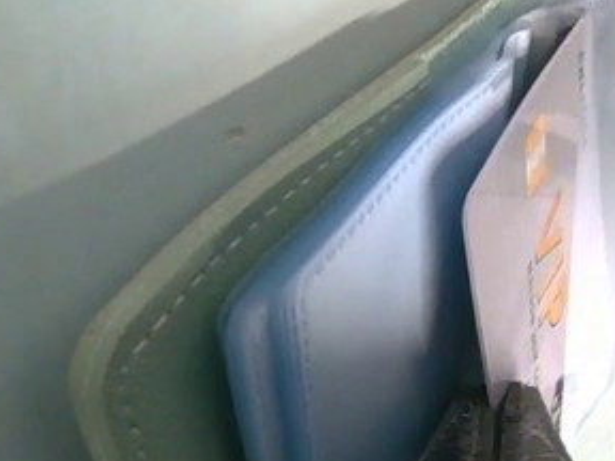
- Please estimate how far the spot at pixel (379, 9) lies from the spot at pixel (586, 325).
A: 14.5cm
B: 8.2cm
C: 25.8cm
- B
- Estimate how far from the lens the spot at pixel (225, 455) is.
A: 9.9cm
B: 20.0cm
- A
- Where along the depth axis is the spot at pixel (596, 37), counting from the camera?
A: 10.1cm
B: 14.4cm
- B
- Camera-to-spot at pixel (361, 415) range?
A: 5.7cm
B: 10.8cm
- B
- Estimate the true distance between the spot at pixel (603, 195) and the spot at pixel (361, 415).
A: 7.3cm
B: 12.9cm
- A
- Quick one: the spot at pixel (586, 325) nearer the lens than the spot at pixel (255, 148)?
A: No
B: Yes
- A
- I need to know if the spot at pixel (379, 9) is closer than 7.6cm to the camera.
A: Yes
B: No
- B
